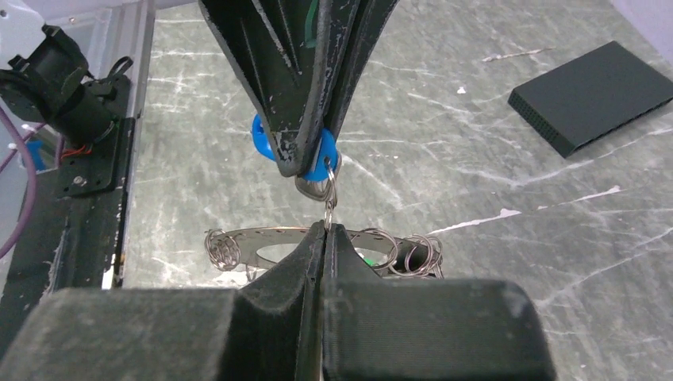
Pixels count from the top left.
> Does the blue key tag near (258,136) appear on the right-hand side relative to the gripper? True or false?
False
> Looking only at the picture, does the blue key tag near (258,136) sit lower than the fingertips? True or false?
False.
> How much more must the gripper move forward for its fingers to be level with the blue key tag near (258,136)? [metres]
Approximately 0.032 m.
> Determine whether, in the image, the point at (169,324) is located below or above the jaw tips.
Below.
